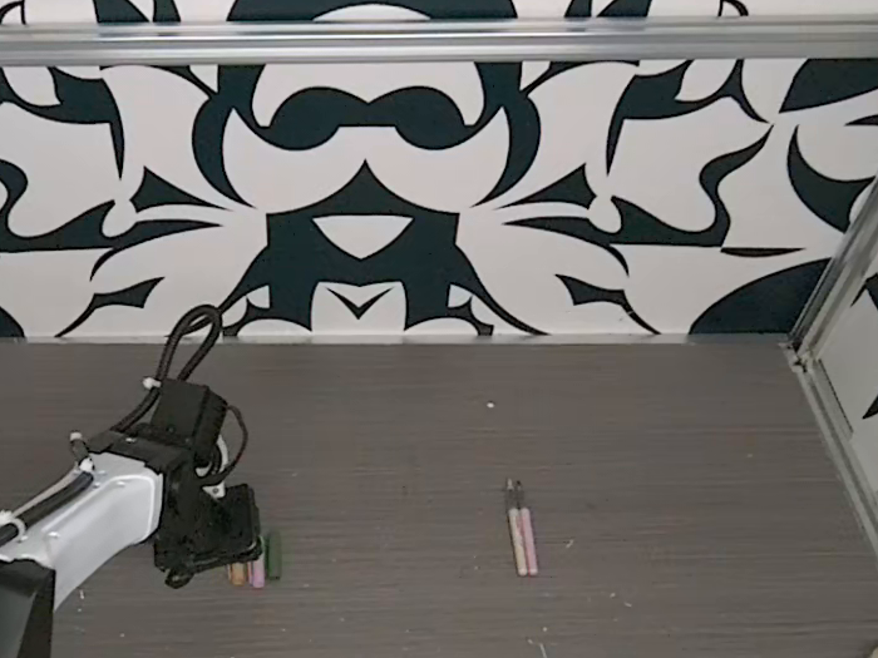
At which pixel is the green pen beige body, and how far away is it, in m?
(512, 519), 1.055 m
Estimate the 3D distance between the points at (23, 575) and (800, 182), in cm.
100.2
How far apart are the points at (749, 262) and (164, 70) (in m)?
0.746
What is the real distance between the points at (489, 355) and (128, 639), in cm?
60.7
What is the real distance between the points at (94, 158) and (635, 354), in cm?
72.5
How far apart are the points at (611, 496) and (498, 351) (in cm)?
28.2
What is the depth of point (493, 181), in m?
1.110
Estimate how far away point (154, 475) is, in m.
0.693
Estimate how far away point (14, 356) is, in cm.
125.3
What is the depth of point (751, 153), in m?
1.073
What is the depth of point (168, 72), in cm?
99.4
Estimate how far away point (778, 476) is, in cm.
112.7
